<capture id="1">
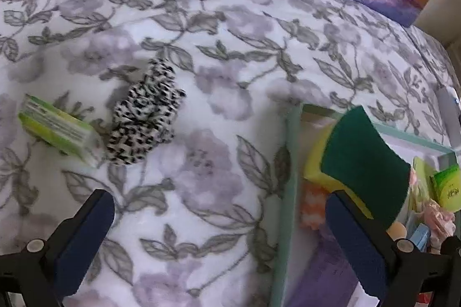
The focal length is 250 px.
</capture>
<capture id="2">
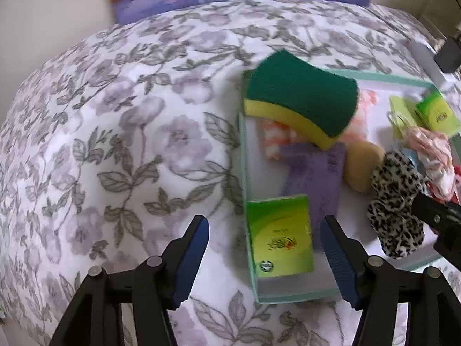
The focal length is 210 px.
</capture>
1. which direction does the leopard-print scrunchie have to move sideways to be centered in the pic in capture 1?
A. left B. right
B
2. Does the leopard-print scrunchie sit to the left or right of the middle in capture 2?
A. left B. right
B
